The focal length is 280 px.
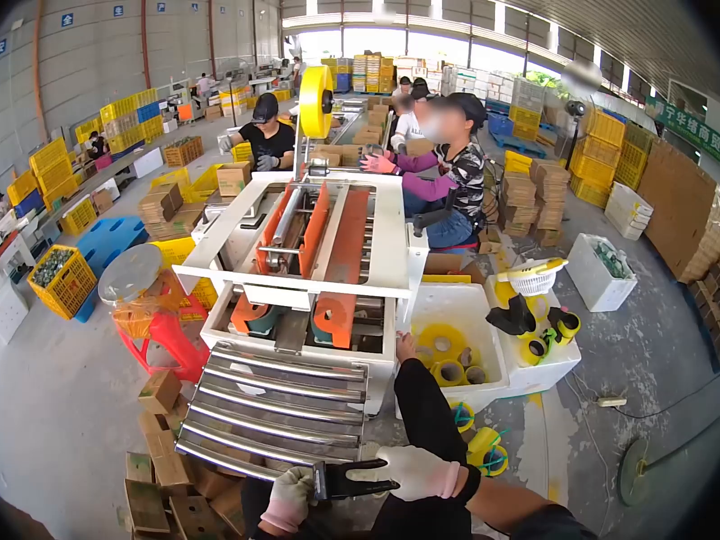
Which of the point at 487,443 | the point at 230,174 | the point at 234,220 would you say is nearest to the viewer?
the point at 234,220

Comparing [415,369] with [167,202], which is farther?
[167,202]

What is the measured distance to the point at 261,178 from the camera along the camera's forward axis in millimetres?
896

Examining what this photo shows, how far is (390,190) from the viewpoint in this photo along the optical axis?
832 millimetres

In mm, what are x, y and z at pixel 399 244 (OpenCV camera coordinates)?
(95, -60, 651)

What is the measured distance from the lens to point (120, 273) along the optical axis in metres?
0.771

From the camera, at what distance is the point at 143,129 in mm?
3586

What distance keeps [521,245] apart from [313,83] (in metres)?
2.108

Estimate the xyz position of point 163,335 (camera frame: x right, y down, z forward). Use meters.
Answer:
(-0.761, 0.262, 0.850)

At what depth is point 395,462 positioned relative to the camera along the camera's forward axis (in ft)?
1.065

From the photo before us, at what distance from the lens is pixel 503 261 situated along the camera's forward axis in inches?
71.77

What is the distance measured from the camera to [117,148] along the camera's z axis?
133.61 inches

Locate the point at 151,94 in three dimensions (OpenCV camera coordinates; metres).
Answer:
(-4.671, -3.918, 3.880)

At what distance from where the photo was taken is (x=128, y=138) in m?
3.441

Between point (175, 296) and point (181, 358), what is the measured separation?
27.1cm

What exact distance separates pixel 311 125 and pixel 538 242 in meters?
2.244

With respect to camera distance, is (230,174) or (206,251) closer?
(206,251)

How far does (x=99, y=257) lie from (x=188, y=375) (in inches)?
67.93

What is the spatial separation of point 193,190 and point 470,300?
2.035 meters

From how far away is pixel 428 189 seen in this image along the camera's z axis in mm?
1226

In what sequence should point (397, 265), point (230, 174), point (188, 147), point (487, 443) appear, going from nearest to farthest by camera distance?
1. point (397, 265)
2. point (487, 443)
3. point (230, 174)
4. point (188, 147)

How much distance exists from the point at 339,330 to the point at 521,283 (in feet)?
2.627

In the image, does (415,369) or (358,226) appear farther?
(358,226)
